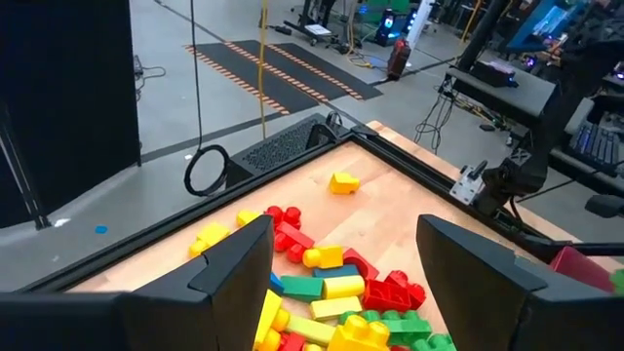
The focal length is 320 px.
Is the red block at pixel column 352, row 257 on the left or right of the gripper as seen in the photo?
right
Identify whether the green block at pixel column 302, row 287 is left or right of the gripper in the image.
left
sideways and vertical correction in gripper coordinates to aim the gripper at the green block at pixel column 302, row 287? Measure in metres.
left 0.028 metres and down 0.244 metres
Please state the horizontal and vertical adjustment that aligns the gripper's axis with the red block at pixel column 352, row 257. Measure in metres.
right 0.049 metres and down 0.235 metres
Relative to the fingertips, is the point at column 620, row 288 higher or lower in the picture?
lower
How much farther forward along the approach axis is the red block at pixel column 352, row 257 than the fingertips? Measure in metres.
0.335 metres
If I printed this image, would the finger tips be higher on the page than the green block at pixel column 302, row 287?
yes
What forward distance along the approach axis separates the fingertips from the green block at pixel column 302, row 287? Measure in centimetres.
27.4 centimetres
